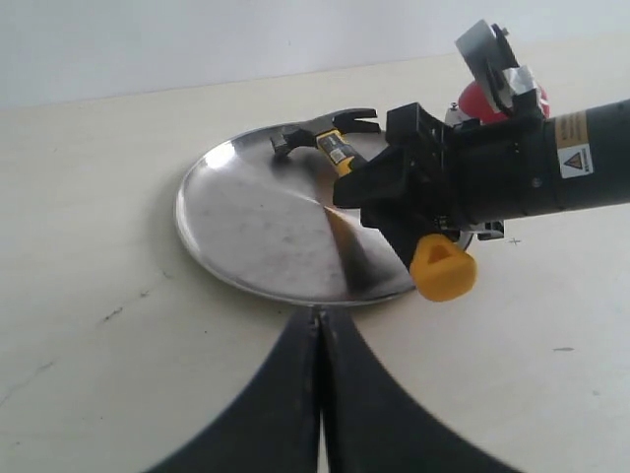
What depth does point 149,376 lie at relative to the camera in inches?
12.01

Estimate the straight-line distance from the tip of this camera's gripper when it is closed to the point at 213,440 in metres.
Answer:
0.06

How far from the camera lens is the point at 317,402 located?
0.307ft

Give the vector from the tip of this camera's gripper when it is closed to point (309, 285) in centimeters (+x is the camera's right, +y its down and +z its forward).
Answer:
(-0.4, 2.1, 24.4)

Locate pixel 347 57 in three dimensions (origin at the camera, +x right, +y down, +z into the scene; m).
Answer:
(0.050, -0.224, 0.695)

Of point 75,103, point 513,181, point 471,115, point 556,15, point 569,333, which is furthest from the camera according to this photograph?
point 556,15

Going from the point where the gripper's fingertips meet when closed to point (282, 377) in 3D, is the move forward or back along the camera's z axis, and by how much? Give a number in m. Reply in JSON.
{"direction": "back", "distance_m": 0.036}

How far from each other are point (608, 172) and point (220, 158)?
34.5 cm

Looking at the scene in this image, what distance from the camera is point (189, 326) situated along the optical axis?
1.100 feet

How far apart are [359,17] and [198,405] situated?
0.55 m

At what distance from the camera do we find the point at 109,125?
0.56 metres

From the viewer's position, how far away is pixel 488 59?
300 millimetres

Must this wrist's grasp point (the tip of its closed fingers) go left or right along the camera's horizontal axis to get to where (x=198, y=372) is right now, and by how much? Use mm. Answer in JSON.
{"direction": "left", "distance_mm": 74}

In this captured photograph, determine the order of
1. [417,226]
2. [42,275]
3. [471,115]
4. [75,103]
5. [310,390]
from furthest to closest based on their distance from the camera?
[75,103], [471,115], [42,275], [417,226], [310,390]

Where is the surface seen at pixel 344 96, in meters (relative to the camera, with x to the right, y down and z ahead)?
(0.040, -0.154, 0.629)

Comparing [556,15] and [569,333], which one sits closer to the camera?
[569,333]

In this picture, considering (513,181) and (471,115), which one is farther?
(471,115)

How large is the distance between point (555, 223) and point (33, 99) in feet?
1.93

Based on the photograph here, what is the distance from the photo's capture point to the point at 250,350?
32.0cm

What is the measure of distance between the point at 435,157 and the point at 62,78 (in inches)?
19.52

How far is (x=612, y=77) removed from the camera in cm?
68.1

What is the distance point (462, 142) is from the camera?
0.940ft

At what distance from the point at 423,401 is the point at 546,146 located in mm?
163

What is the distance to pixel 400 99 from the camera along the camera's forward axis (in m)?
0.62

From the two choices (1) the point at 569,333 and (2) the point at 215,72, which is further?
(2) the point at 215,72

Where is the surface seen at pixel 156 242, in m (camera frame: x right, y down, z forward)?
(-0.130, 0.023, 0.402)

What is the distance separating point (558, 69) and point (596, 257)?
411mm
